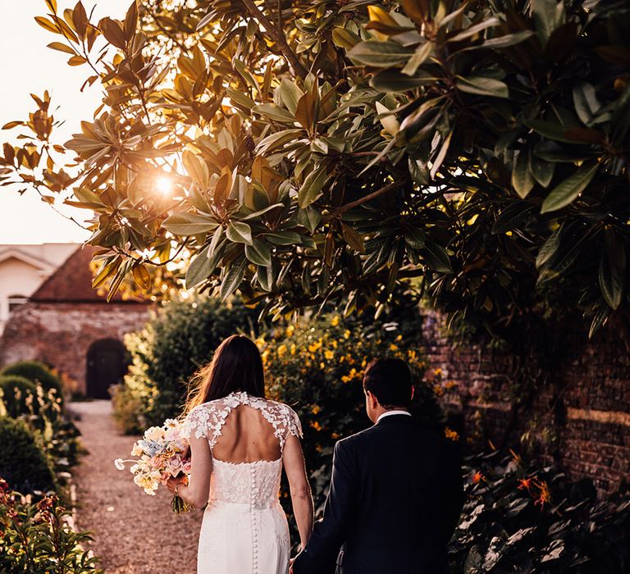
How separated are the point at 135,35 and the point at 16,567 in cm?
355

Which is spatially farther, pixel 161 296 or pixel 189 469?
pixel 161 296

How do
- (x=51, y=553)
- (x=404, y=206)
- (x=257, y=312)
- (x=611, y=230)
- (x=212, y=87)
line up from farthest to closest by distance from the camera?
(x=257, y=312) → (x=51, y=553) → (x=212, y=87) → (x=404, y=206) → (x=611, y=230)

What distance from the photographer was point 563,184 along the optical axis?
1860 mm

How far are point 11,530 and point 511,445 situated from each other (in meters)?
4.17

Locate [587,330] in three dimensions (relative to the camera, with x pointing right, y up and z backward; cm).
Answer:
(209, -33, -559)

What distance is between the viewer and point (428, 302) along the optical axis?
5.14m

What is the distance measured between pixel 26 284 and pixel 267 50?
36.1m

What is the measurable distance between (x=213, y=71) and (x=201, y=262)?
2.16m

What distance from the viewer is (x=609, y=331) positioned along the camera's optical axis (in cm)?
535

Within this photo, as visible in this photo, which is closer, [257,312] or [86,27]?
[86,27]

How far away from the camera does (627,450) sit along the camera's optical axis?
201 inches

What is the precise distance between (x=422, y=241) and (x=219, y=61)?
1.79 m

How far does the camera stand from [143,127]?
3.46 meters

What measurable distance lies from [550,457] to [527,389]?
66 centimetres

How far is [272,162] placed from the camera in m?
2.85

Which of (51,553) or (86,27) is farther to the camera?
(51,553)

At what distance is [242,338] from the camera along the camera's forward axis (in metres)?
3.59

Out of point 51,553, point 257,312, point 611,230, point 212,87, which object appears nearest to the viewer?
point 611,230

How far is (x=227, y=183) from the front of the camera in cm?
249

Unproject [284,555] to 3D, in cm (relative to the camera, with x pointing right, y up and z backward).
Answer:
(-15, -133, -359)

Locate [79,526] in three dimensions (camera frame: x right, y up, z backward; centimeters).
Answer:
(-271, -276, -836)

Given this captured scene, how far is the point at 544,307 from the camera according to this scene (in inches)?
234
